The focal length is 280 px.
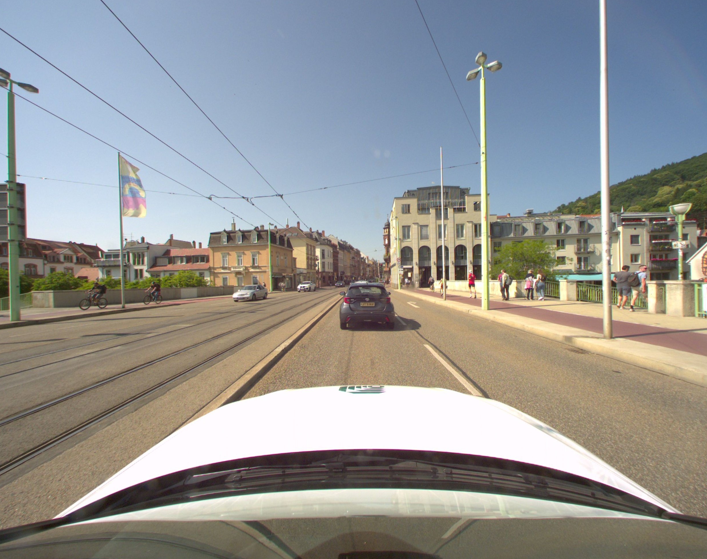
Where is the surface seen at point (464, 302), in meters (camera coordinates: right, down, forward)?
(6.31, 1.28, 15.73)

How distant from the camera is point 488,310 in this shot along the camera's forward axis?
1163 cm

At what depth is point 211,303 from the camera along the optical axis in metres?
23.4

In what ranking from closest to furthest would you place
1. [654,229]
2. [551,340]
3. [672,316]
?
[551,340]
[672,316]
[654,229]

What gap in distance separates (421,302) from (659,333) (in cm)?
1287

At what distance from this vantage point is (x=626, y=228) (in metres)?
40.3

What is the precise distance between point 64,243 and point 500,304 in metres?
108

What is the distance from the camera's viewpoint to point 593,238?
138 feet

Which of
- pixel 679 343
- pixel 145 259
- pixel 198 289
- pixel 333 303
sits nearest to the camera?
pixel 679 343

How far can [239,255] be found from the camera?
48.8 meters

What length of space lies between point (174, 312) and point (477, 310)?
1615 cm

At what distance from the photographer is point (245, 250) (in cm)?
4853

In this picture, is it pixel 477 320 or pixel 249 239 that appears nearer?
pixel 477 320

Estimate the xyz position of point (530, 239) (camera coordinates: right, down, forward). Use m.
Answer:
(24.08, -5.40, 37.48)

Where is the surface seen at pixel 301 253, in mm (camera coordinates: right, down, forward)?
(-12523, -6276, 67387)

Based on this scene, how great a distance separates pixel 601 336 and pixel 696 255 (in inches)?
1803

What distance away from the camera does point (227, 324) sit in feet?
32.7

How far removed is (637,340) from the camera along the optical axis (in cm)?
574

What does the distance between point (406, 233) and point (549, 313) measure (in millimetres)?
35889

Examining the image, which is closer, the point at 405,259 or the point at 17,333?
the point at 17,333

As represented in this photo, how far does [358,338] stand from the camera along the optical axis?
8198mm

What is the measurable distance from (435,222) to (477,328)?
38316mm
